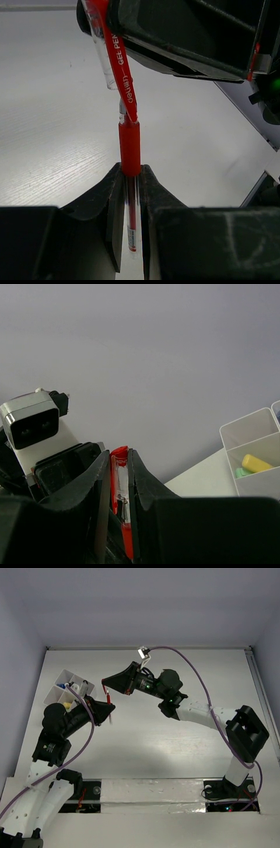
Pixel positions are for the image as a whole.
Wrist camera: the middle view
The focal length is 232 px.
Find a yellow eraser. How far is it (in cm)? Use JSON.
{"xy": [257, 462], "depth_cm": 37.5}
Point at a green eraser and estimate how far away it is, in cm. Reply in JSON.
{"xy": [241, 472], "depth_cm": 39.7}
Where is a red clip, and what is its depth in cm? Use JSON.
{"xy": [122, 459], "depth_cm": 14.4}
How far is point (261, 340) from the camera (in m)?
0.50
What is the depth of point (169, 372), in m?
0.55
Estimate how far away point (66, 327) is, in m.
0.51
